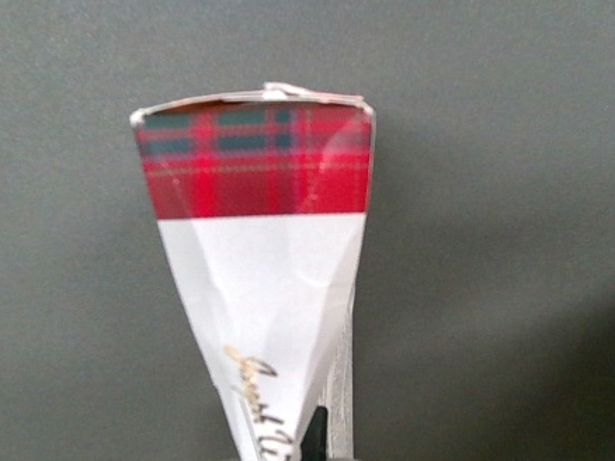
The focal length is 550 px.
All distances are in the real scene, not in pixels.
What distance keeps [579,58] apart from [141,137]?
160 millimetres

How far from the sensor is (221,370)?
10.8 centimetres

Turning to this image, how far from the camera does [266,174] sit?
102mm

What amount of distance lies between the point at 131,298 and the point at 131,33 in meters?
0.09

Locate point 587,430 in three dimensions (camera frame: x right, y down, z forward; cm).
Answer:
(11.5, 8.2, 21.4)

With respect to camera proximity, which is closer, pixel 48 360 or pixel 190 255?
pixel 190 255

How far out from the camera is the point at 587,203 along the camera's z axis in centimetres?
19.9

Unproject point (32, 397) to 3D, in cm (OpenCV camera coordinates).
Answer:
(-10.3, 6.3, 20.5)

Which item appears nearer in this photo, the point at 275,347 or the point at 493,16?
the point at 275,347

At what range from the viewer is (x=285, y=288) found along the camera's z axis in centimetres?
10.6

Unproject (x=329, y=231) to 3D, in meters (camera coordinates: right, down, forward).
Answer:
(0.004, 0.000, 0.105)

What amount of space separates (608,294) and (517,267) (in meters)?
0.04

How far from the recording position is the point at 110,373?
0.20m

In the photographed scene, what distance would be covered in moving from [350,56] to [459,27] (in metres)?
0.04

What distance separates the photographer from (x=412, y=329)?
20.5 centimetres

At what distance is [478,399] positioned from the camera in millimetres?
210

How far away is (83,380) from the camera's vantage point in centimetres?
20.5

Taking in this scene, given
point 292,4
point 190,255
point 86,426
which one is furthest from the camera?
point 86,426

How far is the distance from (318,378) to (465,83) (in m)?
0.13

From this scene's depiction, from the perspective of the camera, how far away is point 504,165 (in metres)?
0.20

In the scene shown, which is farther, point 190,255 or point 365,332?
point 365,332

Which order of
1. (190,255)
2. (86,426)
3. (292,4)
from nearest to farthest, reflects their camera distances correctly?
(190,255) → (292,4) → (86,426)

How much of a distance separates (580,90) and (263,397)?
0.16 m
